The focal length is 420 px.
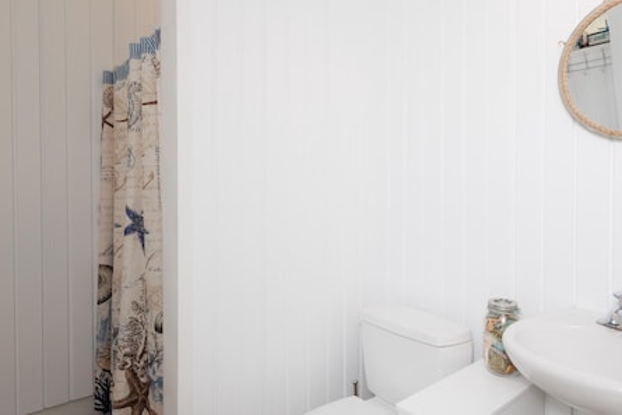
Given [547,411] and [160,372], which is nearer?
[547,411]

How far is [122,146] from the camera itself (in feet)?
6.87

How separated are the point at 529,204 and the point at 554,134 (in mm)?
250

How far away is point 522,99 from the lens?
1411 millimetres

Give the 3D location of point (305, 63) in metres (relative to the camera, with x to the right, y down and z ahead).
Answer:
(-0.02, -0.60, 1.70)

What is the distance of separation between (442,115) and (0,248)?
2153 millimetres

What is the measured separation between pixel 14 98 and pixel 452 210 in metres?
2.13

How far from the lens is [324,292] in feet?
5.97

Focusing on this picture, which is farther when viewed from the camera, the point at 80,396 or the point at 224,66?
the point at 80,396

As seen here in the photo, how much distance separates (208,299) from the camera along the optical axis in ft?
4.93

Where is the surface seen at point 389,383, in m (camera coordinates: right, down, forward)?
(0.31, 0.68, 1.64)

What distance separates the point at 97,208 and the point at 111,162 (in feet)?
0.91

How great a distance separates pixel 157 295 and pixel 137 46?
1.06 m

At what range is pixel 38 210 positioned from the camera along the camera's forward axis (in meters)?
2.20

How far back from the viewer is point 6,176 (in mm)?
2104

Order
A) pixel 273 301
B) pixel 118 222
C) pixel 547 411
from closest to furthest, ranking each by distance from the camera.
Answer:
pixel 547 411, pixel 273 301, pixel 118 222

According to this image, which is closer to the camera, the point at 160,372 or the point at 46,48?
the point at 160,372

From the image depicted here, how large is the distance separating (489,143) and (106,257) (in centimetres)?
202

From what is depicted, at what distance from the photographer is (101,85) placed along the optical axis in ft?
7.67

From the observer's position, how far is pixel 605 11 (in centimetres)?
118

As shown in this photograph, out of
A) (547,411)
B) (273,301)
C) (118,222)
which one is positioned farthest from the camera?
(118,222)

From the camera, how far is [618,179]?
1.20 meters

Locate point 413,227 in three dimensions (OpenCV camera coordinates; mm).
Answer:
(452, 84, 1816)
